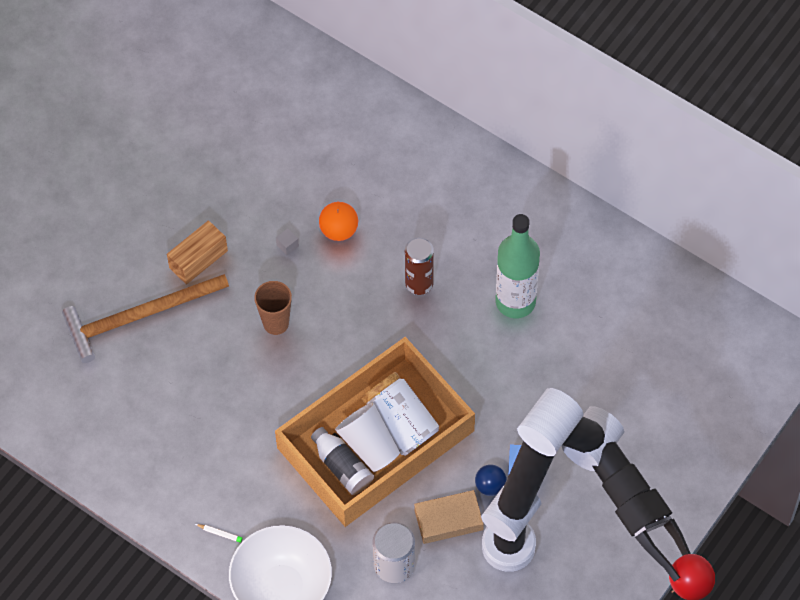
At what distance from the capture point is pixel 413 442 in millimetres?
4545

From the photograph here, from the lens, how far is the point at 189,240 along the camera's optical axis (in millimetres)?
4777

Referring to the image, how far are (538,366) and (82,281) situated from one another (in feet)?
2.86

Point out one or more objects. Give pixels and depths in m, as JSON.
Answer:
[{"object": "cup", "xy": [369, 437], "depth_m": 4.509}, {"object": "can", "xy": [394, 552], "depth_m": 4.425}]

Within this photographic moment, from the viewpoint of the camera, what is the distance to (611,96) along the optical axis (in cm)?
455.6

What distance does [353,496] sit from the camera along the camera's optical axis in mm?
4590

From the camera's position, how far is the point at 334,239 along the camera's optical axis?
4.81 metres

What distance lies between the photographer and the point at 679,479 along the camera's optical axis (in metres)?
4.60

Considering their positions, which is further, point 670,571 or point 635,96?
point 635,96

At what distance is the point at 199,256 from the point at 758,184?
104.9cm

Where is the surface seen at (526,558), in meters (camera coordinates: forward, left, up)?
(4.500, -0.223, -0.456)

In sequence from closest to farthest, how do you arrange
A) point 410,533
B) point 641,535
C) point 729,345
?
1. point 641,535
2. point 410,533
3. point 729,345

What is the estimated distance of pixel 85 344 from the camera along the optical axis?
471.2 centimetres

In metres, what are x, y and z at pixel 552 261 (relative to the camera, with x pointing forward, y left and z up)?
(4.813, -0.287, 0.073)

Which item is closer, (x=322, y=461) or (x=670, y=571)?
(x=670, y=571)

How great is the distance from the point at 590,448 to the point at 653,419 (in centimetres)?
54.4

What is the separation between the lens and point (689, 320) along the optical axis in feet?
15.59

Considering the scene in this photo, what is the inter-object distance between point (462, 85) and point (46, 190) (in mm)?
822
